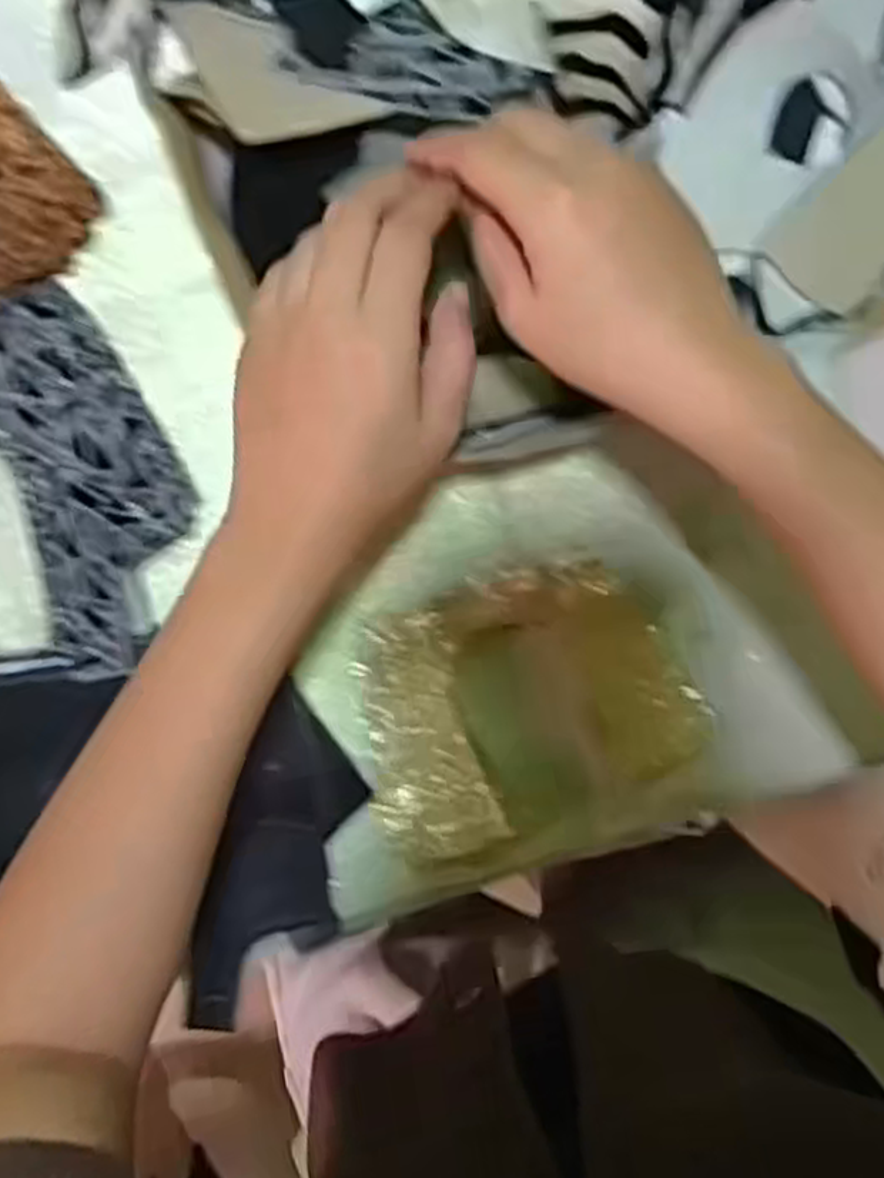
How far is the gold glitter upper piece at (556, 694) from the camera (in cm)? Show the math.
Edges: (370, 806), (693, 678)
True size ~ 17.6 cm
Size in the image = sqrt((693 - 370)**2 + (806 - 678)**2) = 347 px
Focal length ~ 1080 px
Distance = focal length * true size / size in the image = 1080 * 17.6 / 347 = 54.8 cm
